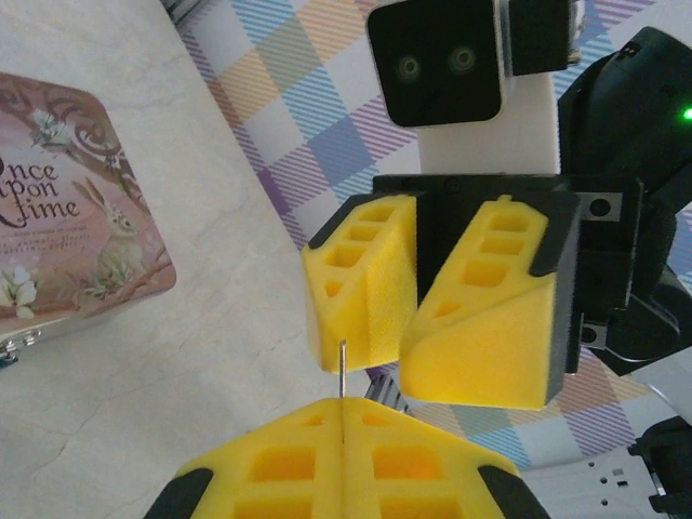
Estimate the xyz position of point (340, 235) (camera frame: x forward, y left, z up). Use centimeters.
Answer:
(13.1, 0.0, 0.8)

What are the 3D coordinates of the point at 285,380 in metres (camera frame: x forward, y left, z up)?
(0.546, 0.069, -0.153)

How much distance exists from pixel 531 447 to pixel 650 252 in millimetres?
677

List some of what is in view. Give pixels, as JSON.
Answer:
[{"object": "thin silver key", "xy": [342, 373]}]

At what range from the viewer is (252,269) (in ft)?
1.901

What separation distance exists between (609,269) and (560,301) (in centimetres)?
5.7

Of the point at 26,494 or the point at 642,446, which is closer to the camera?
the point at 26,494

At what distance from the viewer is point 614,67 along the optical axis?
18.5 centimetres

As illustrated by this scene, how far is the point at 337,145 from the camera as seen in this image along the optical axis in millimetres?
705

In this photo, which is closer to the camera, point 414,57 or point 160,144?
point 414,57

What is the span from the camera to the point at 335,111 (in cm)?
68.9

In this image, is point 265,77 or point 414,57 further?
point 265,77

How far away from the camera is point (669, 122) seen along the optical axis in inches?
6.75

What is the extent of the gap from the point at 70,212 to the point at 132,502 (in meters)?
0.228

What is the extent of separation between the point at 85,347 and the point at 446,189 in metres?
0.331

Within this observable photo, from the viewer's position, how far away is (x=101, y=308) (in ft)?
0.929

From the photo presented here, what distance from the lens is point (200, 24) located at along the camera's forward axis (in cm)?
71.1

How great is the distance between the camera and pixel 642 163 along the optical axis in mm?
181
